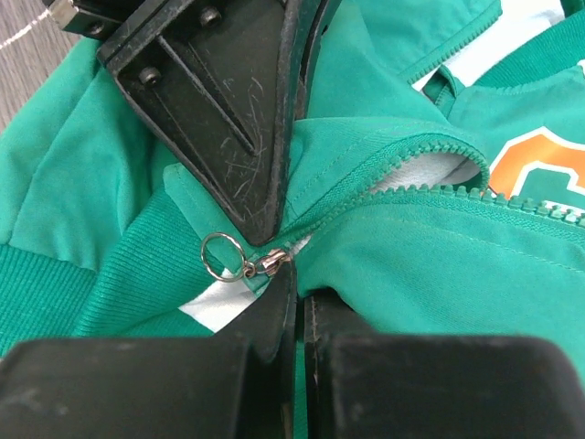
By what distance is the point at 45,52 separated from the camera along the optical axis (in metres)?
0.207

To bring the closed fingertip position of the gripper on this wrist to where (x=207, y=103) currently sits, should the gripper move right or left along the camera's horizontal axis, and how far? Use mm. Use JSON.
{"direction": "left", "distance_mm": 32}

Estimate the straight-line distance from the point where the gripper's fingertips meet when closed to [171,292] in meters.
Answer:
0.057

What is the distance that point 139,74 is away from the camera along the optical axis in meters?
0.135

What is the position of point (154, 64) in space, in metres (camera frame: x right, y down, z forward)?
(-0.046, -0.052, 0.134)

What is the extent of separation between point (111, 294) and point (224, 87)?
0.090 meters

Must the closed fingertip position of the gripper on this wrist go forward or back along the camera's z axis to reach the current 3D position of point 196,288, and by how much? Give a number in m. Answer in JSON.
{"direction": "forward", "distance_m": 0.022}

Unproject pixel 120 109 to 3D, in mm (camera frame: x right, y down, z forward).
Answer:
(-70, -45, 164)

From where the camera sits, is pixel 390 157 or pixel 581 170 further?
pixel 581 170

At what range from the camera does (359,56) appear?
0.169 metres

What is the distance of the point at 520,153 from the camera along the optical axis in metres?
0.206

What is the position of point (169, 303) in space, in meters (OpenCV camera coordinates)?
(-0.052, 0.036, 0.169)

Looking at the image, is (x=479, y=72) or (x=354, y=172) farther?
(x=479, y=72)

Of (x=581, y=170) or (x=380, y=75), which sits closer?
(x=380, y=75)

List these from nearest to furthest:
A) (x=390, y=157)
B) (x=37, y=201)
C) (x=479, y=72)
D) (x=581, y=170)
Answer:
(x=390, y=157), (x=37, y=201), (x=581, y=170), (x=479, y=72)

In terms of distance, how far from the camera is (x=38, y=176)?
155 mm

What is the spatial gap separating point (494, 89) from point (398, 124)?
145 millimetres

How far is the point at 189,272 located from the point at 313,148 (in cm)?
7.2

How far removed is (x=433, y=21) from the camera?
0.713 ft

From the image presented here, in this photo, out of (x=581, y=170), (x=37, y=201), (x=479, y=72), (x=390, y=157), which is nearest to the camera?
(x=390, y=157)

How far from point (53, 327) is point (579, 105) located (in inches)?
11.23

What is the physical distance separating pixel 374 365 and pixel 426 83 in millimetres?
226

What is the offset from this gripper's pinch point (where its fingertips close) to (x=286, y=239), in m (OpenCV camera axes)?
(-0.005, -0.012, 0.001)

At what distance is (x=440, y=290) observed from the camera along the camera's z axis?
10.5 cm

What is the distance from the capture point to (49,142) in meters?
0.158

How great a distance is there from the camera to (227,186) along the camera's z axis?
147 mm

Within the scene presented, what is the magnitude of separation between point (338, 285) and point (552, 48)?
0.757 ft
